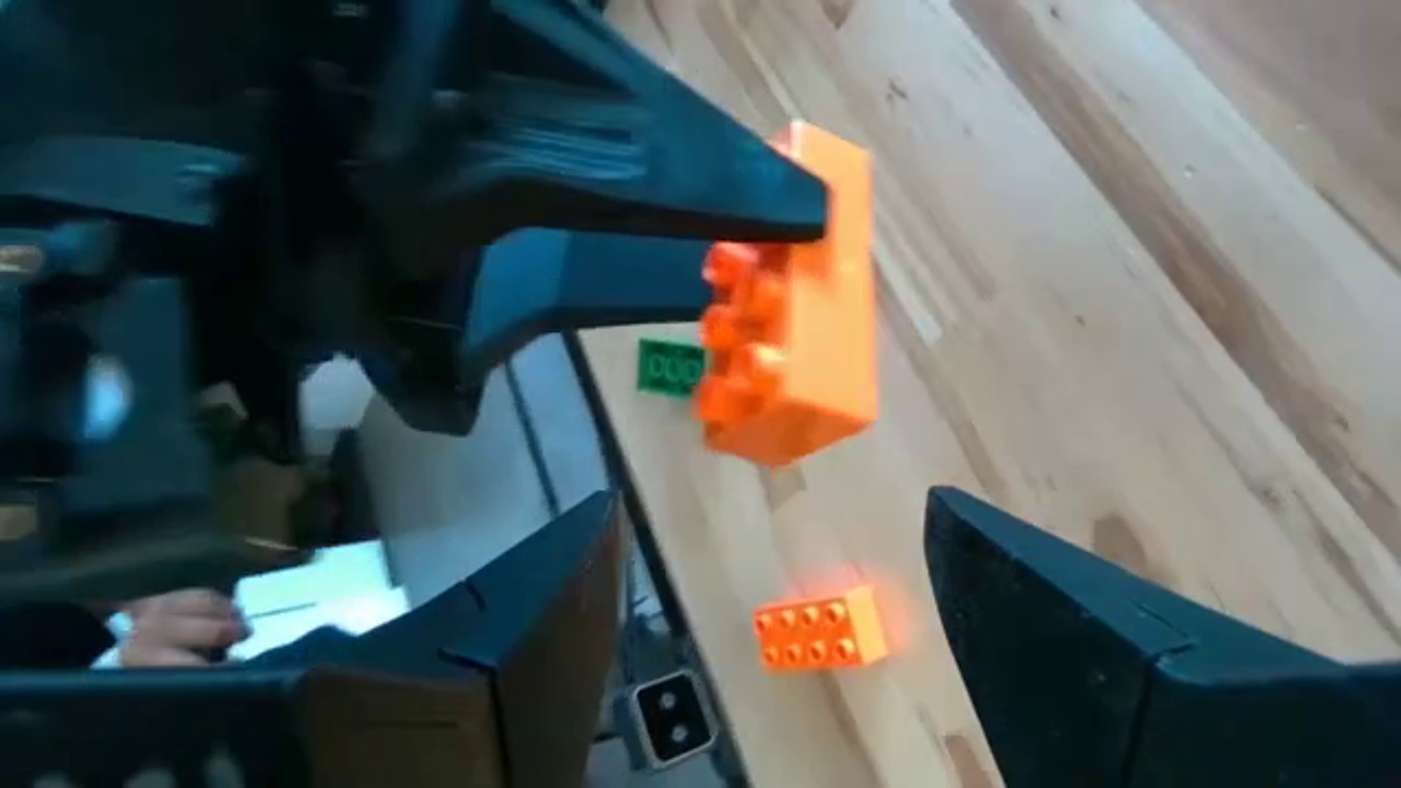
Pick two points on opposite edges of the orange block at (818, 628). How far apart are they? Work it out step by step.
Physical size ≈ 3.2 cm
Edge pixels: (813, 599), (827, 667)
Size in the image = √((827 − 813)² + (667 − 599)²) = 69 px
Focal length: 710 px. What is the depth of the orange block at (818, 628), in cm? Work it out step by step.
Distance from the camera = focal length × physical size ÷ size in the image = 710 × 3.2 ÷ 69 = 32.9 cm
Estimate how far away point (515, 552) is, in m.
0.083
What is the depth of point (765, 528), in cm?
38.5
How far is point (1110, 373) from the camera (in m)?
0.252
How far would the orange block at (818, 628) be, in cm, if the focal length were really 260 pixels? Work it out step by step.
Distance from the camera = focal length × physical size ÷ size in the image = 260 × 3.2 ÷ 69 = 12.1 cm
